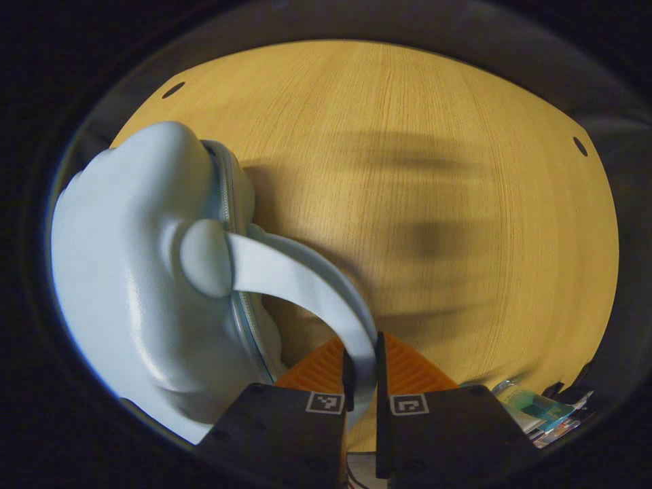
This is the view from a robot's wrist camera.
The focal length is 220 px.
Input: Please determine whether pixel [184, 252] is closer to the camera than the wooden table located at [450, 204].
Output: Yes.
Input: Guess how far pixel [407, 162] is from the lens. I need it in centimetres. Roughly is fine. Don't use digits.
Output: Seventeen centimetres.
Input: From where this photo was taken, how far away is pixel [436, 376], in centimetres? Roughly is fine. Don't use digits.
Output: Seven centimetres.
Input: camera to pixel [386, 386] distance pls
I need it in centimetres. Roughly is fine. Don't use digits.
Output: Seven centimetres.
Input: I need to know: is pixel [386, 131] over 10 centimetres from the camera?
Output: Yes.
